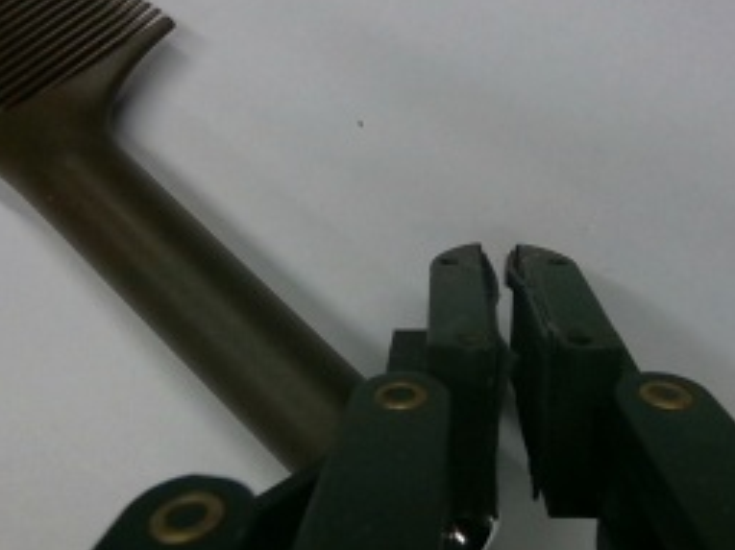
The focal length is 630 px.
Compared with point 232,381, point 125,381 is farther from the lens by 3.5 cm.
Along the optical axis, point 419,18 lies beyond point 125,226 by 2.2 cm.
Measured from the camera, point 142,96 is 14.0 cm away.
The camera is separated from point 549,203 by 12.4 cm.
In the real scene, point 549,203 and point 232,381 are separated by 7.2 cm, point to point.
The z-distance from the camera to point 315,119 is 13.4 cm.
